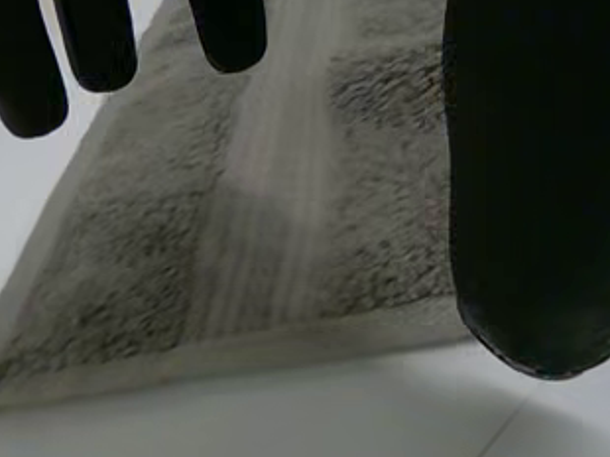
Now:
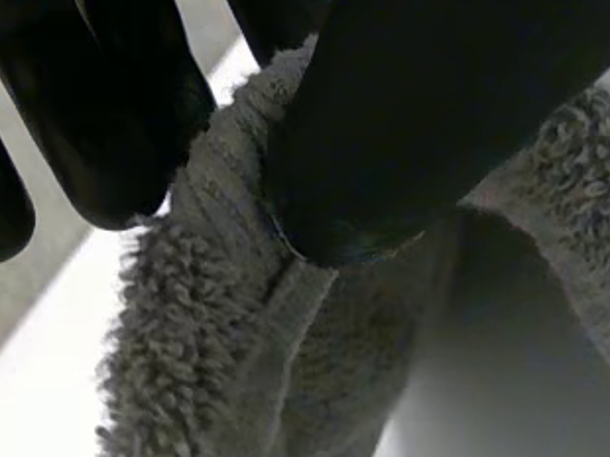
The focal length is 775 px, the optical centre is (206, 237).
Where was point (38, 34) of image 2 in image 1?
moved
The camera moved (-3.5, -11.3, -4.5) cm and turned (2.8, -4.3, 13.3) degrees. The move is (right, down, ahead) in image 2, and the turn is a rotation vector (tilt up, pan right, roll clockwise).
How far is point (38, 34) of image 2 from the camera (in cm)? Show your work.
Same point in image 1: it moved, so can't triangulate
Estimated depth ~ 12.8 cm
